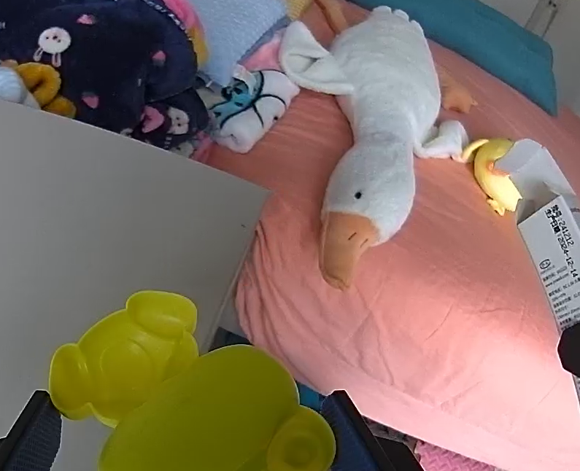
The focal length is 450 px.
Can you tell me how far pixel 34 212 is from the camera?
9.09 inches

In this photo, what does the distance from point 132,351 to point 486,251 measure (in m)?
0.848

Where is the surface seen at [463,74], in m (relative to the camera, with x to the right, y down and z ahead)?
(0.625, -0.566, 1.433)

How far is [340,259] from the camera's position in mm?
650

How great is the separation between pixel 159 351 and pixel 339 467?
0.054m

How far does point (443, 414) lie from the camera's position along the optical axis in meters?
0.898

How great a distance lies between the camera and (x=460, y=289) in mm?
750

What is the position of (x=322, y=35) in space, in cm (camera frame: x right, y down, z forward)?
(11.6, -58.6, 123.5)

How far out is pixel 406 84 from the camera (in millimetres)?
867

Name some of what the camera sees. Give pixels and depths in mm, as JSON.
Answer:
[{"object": "goose", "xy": [373, 139], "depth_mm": 761}, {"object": "bed", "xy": [483, 300], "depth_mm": 756}]

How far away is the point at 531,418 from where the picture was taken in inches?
32.30

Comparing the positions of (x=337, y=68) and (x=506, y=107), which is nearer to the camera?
(x=337, y=68)

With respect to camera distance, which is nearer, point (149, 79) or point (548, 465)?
point (149, 79)

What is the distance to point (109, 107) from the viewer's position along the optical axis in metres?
0.440

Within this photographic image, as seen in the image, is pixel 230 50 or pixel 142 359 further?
pixel 230 50

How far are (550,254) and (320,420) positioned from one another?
121mm

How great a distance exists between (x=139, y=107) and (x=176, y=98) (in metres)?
0.073

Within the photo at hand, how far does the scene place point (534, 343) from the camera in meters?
0.756
